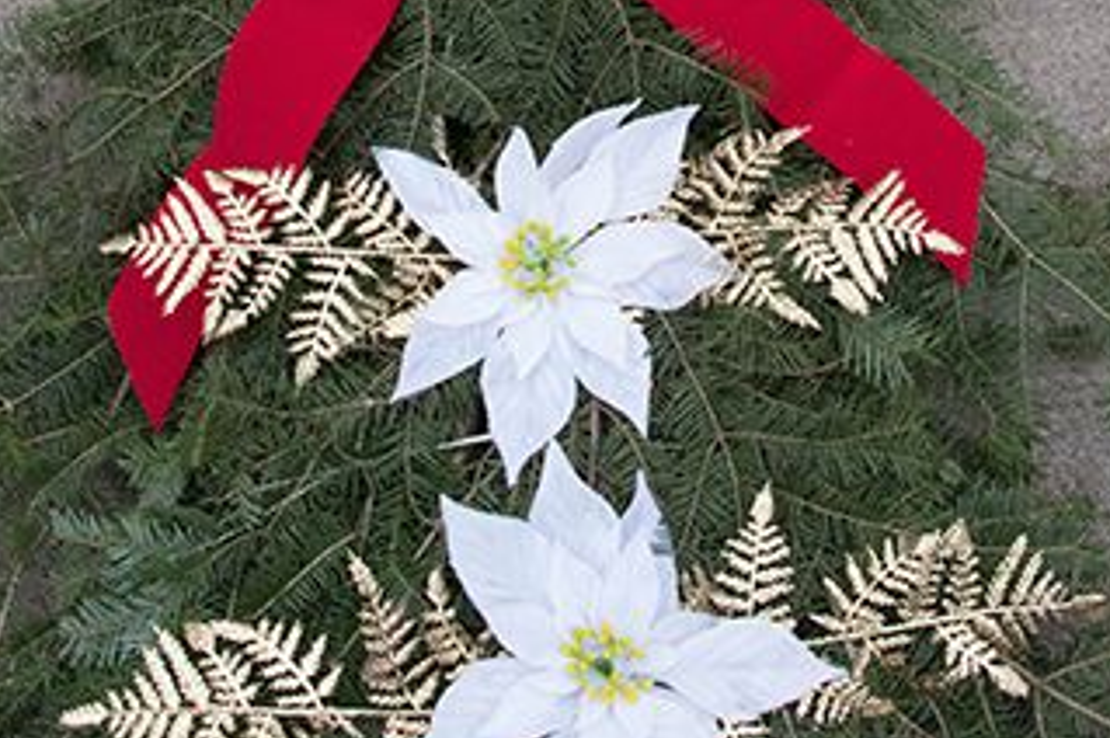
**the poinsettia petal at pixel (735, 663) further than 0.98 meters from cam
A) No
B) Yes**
B)

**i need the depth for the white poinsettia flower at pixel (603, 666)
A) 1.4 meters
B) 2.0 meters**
A)

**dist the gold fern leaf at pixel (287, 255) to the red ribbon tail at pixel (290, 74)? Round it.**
0.1 meters

